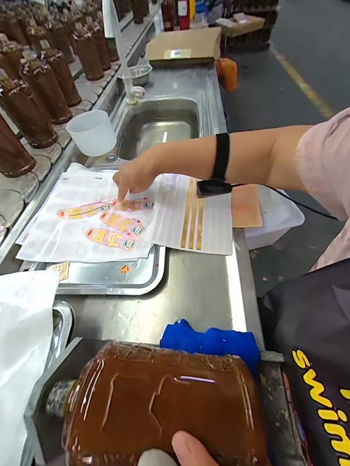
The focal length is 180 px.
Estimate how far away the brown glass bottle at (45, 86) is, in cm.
63.4
